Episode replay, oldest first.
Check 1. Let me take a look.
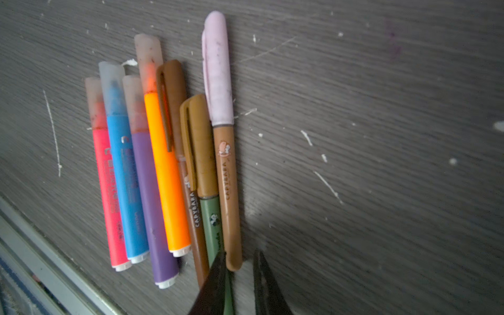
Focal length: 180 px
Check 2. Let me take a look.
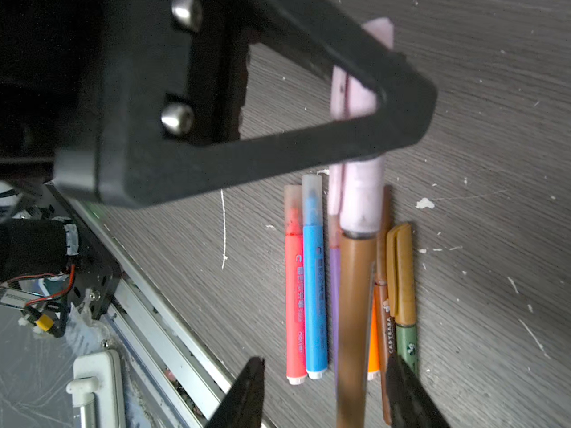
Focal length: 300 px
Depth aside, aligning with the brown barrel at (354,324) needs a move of 9 millimeters to the right and 12 millimeters up.
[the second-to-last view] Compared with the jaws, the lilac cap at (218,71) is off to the left.
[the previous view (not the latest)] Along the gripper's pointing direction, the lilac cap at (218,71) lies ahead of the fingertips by 47 millimeters.
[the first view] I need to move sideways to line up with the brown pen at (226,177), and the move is 8 millimeters to the left.
